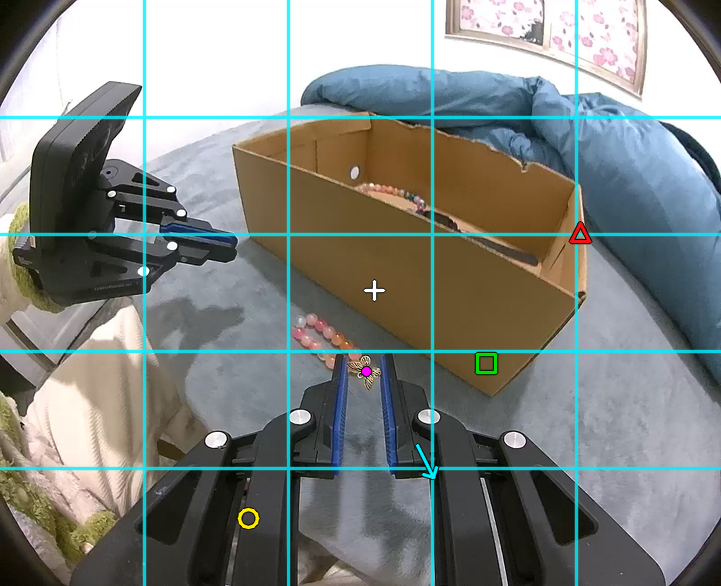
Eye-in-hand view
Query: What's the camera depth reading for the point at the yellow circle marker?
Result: Maybe 39 mm.
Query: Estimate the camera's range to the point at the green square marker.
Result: It's about 155 mm away.
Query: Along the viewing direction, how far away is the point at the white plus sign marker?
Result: Depth: 185 mm.
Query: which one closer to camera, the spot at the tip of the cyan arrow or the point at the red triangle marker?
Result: Looks like the spot at the tip of the cyan arrow.
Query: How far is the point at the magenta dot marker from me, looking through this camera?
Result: It's 183 mm away.
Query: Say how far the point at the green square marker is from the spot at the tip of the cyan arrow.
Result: I'd say 109 mm.
